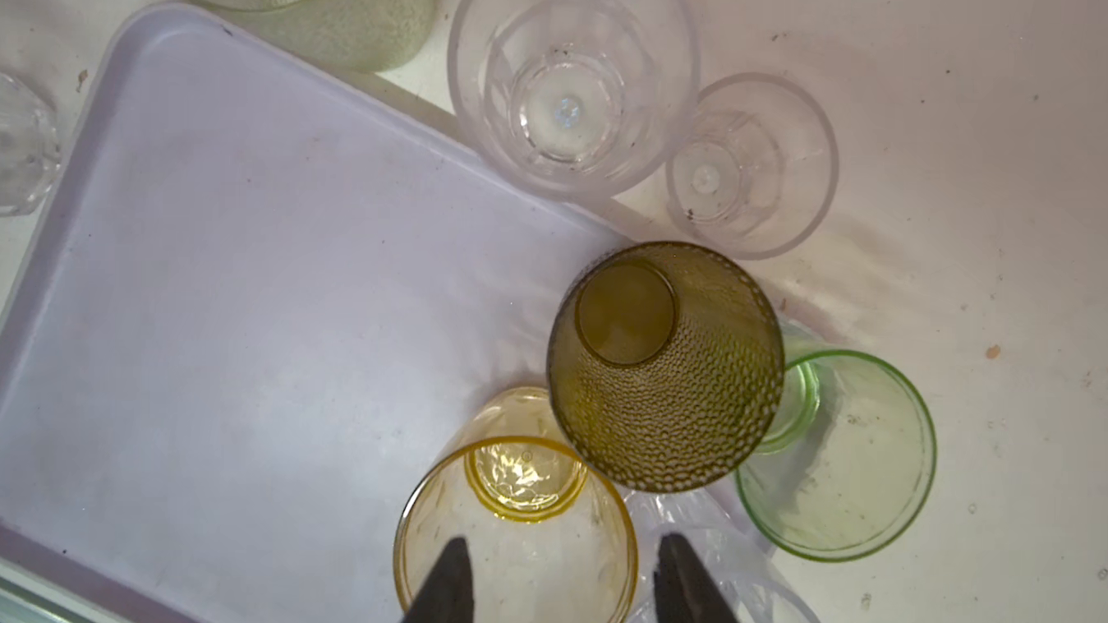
Input: How wide does the olive-brown dimpled tumbler seen at x=667, y=358 measure? [cm] Round it.
Output: 8 centimeters.
Input: Need the farther of the olive-brown dimpled tumbler seen at x=667, y=358 and the tray seen at x=289, y=286 from the camera.
Output: The tray.
